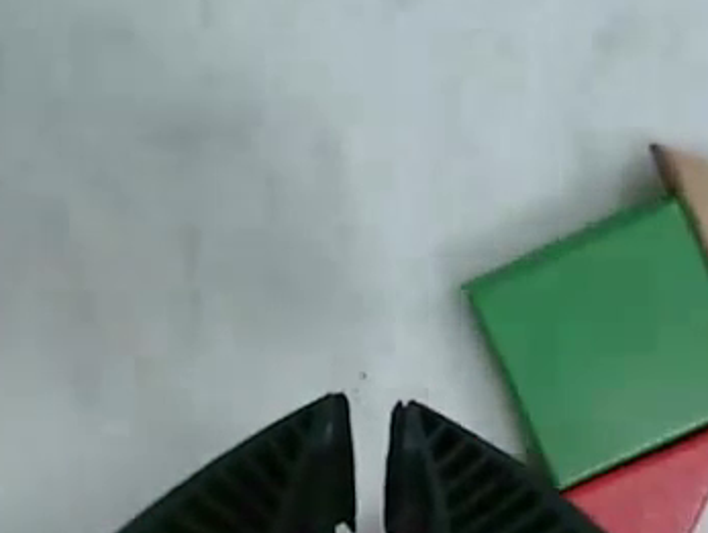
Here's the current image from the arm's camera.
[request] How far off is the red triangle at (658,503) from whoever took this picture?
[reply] 13.9 cm
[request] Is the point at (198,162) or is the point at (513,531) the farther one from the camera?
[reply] the point at (198,162)
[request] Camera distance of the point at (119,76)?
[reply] 14.7 cm
